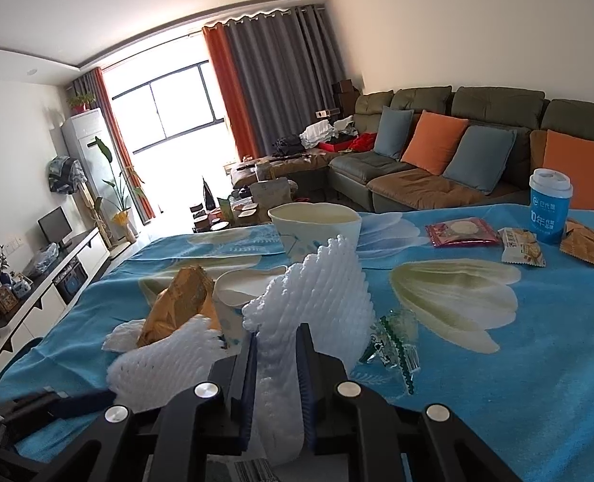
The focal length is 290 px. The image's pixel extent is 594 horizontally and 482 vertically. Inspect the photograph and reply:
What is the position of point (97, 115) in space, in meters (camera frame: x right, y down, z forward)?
(-2.222, -1.497, 2.559)

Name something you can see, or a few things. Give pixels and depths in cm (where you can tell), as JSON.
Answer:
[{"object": "clear green-printed wrapper", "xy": [391, 348]}, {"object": "paper bowl", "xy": [315, 224], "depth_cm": 23.0}, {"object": "tipped paper cup", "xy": [238, 296], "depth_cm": 15.5}, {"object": "blue cup", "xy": [550, 201]}]

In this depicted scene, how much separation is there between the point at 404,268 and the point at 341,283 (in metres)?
0.13

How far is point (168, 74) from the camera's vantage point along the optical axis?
2981mm

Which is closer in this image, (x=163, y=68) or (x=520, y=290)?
(x=520, y=290)

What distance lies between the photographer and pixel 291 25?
2.83m

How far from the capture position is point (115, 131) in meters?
2.83

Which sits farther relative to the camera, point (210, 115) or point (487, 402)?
point (210, 115)

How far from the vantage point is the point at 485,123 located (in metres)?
1.22

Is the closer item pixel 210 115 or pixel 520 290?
pixel 520 290

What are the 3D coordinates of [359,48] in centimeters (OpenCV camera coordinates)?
(70.0, -207.3, 260.0)

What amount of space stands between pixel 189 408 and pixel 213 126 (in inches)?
152.88

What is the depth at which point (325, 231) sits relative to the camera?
0.23 m

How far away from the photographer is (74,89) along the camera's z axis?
2468 millimetres

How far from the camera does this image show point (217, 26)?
8.784 ft

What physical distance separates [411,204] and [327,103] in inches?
101.14

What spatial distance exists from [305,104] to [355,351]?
11.650 ft

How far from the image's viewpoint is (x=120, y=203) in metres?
2.84
